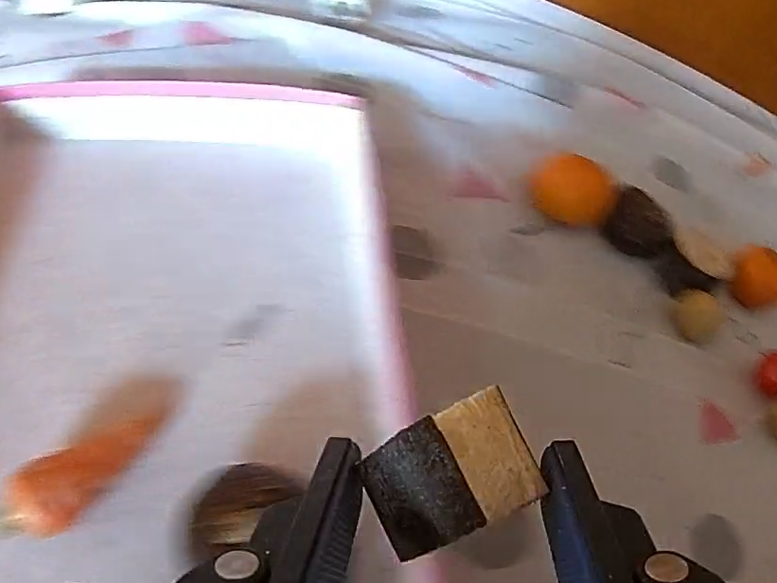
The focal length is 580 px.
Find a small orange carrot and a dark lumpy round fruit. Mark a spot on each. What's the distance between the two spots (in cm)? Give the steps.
Small orange carrot: pixel (51, 490), depth ≈ 12.8 cm
Dark lumpy round fruit: pixel (640, 229), depth ≈ 29.7 cm
Gap across the image ≈ 23.0 cm
Depth gap = 29.7 − 12.8 = 16.9 cm
Straight-line distance = √(gap across the image² + depth gap²) = √(23.0² + 16.9²) = 28.5 cm
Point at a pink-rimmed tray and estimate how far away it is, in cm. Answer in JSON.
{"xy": [98, 238], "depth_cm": 20.3}
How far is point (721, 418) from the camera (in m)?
0.255
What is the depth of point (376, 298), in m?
0.197
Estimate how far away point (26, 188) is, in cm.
20.4
